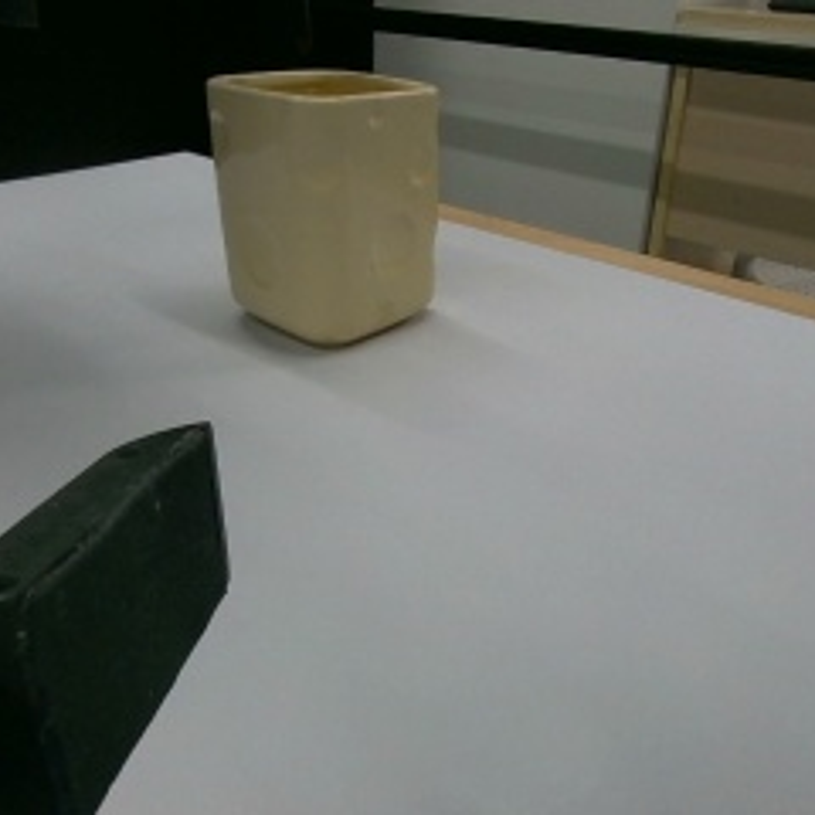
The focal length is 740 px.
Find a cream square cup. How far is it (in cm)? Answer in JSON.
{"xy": [327, 134], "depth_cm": 28.9}
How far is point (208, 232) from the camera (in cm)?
48.0
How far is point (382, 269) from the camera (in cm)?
33.3
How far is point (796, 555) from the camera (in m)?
0.231
